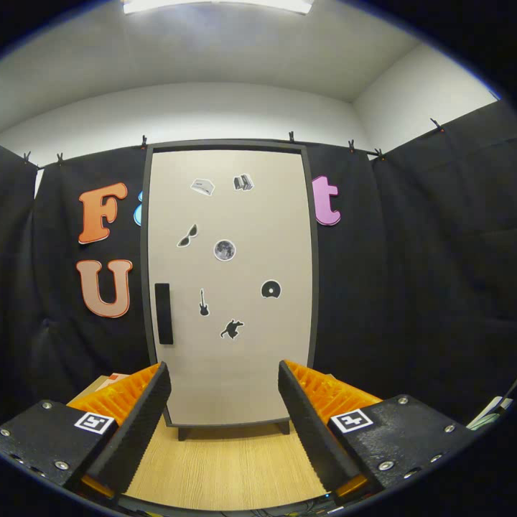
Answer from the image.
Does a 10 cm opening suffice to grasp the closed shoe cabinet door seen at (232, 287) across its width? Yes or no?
No.

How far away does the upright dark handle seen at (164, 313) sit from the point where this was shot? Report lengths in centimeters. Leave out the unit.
46.6

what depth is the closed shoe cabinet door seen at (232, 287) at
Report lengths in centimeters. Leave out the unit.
47.8

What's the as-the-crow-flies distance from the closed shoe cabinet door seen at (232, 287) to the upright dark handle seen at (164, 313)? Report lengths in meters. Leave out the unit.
0.154

